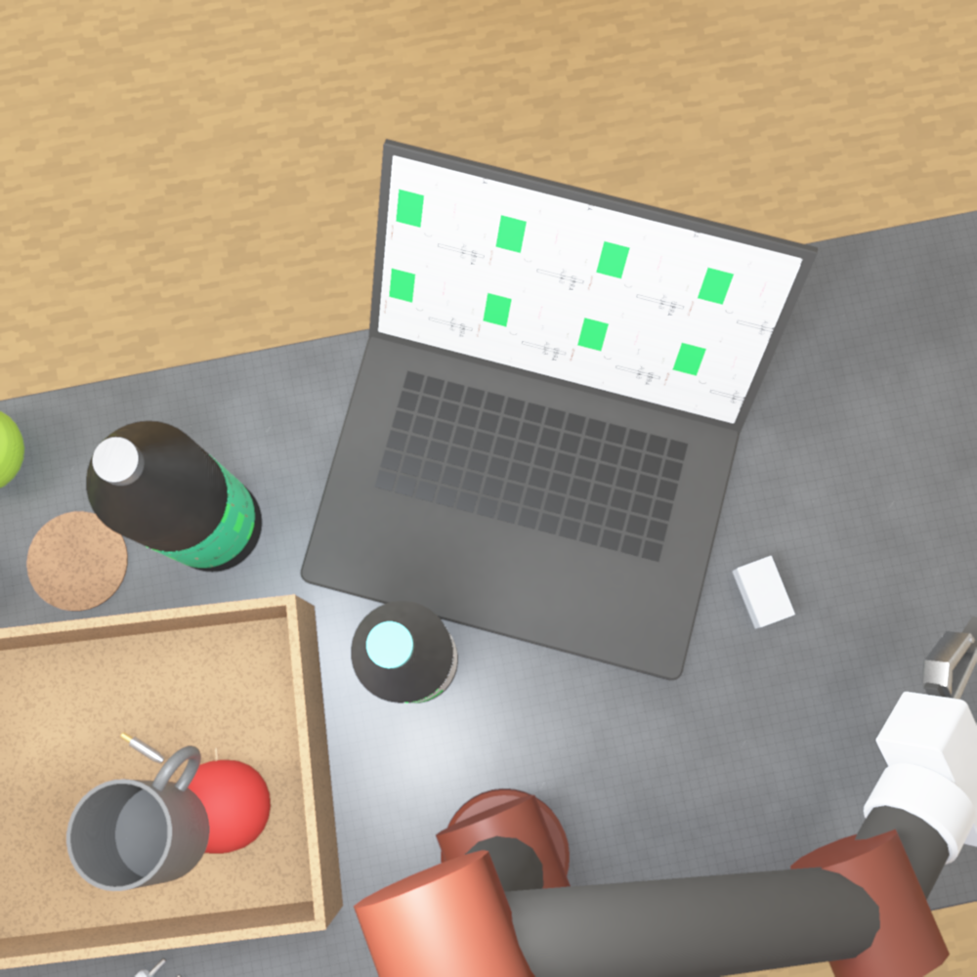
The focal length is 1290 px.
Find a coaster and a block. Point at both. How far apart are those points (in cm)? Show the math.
Coaster: at (76, 562), depth ≈ 115.9 cm
Block: at (763, 592), depth ≈ 113.2 cm
Difference in the image plane ≈ 61.1 cm
Depth difference = 115.9 - 113.2 = 2.7 cm
Total distance = √(difference in the image plane² + depth difference²) = √(61.1² + 2.7²) = 61.2 cm
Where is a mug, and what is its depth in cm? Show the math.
Location: (137, 828)
Edge pixels: (71, 862), (202, 803)
Apparent size = √((202 - 71)² + (862 - 803)²) = 144 px
Physical size ≈ 11.1 cm
Distance = focal length × physical size / apparent size = 1290 × 11.1 / 144 = 99.4 cm
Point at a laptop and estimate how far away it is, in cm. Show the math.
Location: (547, 407)
Edge pixels: (490, 632), (601, 192)
Apparent size = √((601 - 490)² + (632 - 192)²) = 454 px
Physical size ≈ 39.1 cm
Distance = focal length × physical size / apparent size = 1290 × 39.1 / 454 = 111.1 cm
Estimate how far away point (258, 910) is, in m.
1.09
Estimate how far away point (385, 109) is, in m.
2.21
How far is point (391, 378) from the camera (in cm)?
117.8
